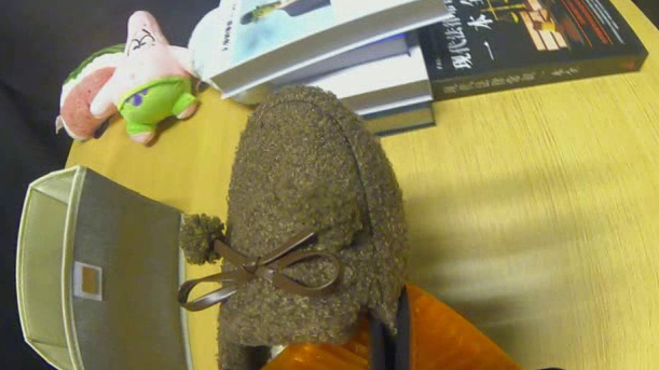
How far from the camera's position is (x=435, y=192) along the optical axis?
330 mm

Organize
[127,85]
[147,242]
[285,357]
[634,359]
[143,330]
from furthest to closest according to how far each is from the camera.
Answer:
1. [127,85]
2. [147,242]
3. [143,330]
4. [634,359]
5. [285,357]

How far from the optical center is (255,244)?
132 mm

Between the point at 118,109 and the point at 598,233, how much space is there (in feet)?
2.22

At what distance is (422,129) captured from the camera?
362mm

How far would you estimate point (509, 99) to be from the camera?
333 millimetres

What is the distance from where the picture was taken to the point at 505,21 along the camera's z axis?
1.105ft

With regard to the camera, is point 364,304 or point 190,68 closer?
point 364,304

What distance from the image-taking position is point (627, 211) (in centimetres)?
23.7

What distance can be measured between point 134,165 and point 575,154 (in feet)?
2.12

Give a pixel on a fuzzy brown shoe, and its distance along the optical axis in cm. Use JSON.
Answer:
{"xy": [310, 213], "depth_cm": 12.7}

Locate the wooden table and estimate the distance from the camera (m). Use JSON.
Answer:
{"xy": [612, 213], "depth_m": 0.244}

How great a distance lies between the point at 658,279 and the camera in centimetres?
19.9

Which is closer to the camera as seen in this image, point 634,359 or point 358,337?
point 358,337

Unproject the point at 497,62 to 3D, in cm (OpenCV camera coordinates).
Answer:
(17.4, -14.8, 32.1)

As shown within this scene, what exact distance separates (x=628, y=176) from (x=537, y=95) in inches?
5.57

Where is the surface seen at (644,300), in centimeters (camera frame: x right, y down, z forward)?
(26.1, 12.9, 20.0)

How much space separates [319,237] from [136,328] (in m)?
0.32

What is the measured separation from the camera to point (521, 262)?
0.27m
